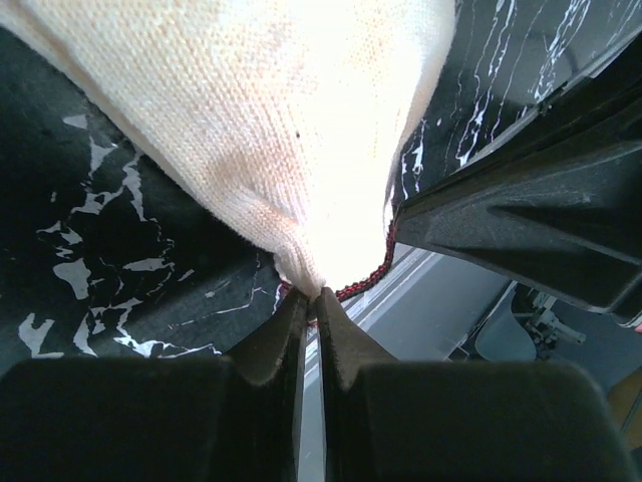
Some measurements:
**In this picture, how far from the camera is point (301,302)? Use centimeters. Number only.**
12.4

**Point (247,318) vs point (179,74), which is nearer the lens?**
point (179,74)

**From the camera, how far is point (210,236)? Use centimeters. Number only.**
13.3

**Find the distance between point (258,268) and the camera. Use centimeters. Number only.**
16.2

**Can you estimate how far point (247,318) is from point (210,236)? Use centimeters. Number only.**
5.7

